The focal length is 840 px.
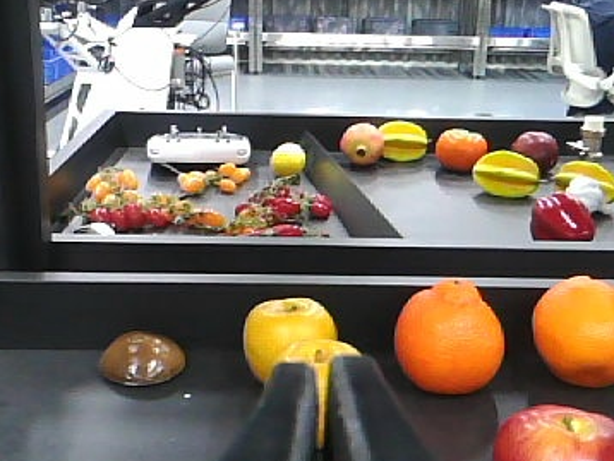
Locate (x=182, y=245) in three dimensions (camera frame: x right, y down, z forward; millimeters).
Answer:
(-132, 17, 908)

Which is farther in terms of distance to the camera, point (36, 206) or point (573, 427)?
point (36, 206)

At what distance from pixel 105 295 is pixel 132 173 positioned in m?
0.55

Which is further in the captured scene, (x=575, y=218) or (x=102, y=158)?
(x=102, y=158)

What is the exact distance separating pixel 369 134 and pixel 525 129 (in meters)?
0.33

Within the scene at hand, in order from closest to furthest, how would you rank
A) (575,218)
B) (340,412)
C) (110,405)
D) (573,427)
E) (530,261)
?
(340,412) → (573,427) → (110,405) → (530,261) → (575,218)

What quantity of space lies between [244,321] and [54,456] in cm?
22.8

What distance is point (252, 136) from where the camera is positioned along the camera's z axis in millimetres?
1584

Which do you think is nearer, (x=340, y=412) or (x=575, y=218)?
(x=340, y=412)

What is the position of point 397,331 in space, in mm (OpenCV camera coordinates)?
(82, 91, 762)

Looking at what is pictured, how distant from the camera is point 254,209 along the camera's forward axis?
117.0cm

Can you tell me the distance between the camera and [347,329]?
2.670 ft

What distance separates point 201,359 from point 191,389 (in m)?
0.06

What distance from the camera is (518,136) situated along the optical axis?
158.6 centimetres

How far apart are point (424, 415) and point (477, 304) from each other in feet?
0.35

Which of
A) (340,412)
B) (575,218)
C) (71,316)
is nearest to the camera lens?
(340,412)

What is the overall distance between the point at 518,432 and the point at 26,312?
0.47 meters

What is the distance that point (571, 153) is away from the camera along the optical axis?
156.7cm

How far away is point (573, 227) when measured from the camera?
1.07 m

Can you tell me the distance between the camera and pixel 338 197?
1274 mm

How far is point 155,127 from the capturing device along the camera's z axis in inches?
62.60

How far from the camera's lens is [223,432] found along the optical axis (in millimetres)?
682

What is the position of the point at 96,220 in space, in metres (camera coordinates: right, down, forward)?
(-0.278, -0.013, 1.133)
